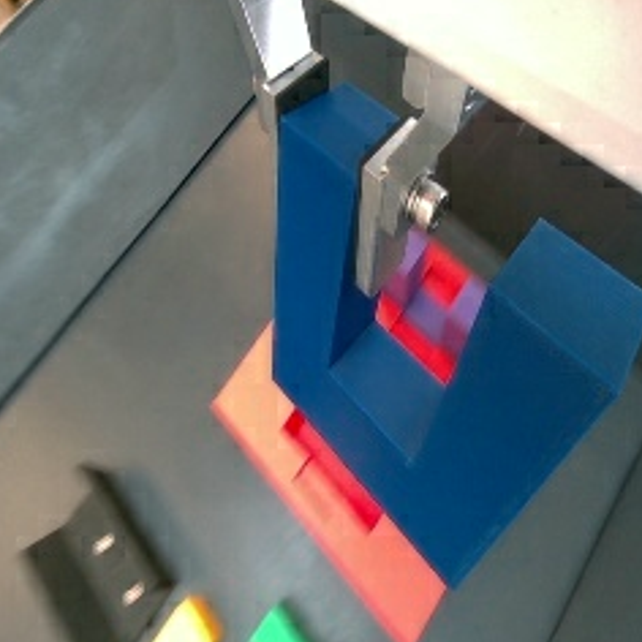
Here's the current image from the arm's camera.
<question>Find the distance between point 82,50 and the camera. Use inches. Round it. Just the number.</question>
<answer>19</answer>
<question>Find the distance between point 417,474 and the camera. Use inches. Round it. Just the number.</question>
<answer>6</answer>
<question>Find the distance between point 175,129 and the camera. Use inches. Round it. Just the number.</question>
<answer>21</answer>
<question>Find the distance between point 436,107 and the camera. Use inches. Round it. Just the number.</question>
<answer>4</answer>
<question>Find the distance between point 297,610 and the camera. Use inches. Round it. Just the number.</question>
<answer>15</answer>
